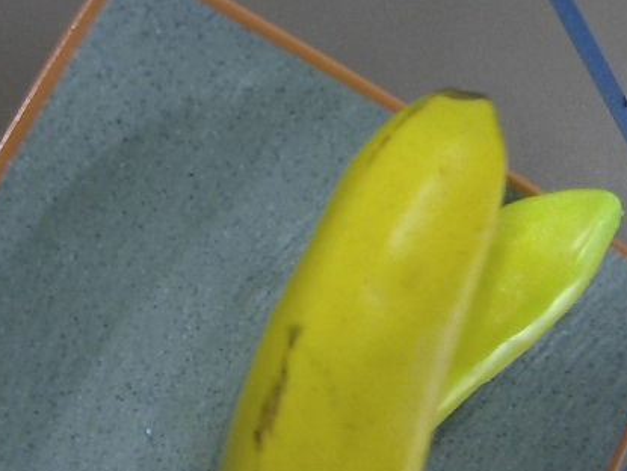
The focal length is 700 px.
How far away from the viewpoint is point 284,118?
19.1 cm

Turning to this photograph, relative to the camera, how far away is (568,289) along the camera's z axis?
0.19 metres

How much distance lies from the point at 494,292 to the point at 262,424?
0.09 m

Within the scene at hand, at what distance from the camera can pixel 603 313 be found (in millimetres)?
234

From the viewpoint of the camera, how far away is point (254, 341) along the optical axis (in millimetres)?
210

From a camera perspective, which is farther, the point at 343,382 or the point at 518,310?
the point at 518,310

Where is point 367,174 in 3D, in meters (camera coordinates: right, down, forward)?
(0.012, -0.013, 0.154)

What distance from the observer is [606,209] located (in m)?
0.20

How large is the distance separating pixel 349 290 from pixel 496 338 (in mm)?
72

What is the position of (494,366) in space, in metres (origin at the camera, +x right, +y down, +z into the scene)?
(0.049, 0.035, 0.196)

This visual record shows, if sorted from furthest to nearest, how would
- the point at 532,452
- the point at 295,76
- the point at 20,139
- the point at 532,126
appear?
1. the point at 532,126
2. the point at 532,452
3. the point at 295,76
4. the point at 20,139

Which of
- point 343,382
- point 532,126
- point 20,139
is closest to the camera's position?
point 343,382

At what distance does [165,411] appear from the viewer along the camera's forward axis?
0.20 meters

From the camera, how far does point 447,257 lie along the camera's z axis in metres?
0.14

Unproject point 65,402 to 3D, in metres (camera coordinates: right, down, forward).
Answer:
(-0.067, 0.045, 0.185)

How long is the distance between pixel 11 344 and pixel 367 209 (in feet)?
0.32

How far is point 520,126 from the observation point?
28.7 centimetres

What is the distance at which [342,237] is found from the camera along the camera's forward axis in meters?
0.14

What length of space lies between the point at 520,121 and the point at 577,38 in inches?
1.72

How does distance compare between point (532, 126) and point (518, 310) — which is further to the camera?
point (532, 126)

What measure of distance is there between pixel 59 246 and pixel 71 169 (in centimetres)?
2.0

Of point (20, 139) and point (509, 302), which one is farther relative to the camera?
point (509, 302)

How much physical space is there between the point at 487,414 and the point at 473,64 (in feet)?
0.43
